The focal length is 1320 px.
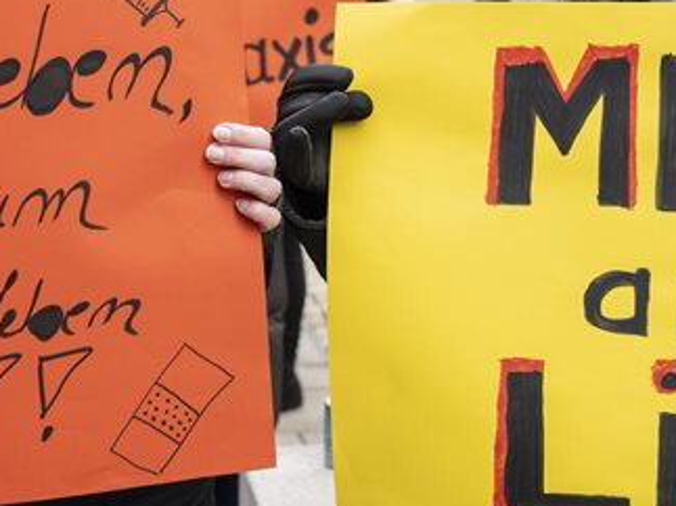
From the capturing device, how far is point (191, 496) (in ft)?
6.16

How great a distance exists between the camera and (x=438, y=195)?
5.51ft

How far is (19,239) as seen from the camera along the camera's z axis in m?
1.65

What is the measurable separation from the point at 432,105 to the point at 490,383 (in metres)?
0.36

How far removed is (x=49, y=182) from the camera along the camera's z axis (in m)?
1.66

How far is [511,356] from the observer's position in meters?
1.65

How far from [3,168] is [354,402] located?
53 centimetres

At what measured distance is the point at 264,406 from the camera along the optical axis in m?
1.72

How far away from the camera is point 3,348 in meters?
1.65

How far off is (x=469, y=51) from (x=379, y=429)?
1.62ft

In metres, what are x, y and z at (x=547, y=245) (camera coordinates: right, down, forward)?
(0.26, -0.01, 1.66)

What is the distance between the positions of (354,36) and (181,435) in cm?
56

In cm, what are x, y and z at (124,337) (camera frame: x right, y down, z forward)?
(-27, 11, 167)

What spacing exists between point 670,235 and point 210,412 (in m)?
0.62

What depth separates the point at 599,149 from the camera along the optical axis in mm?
1664

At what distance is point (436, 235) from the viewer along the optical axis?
65.8 inches

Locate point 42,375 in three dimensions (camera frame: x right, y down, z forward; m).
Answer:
(-0.37, 0.15, 1.66)

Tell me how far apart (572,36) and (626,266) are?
299mm
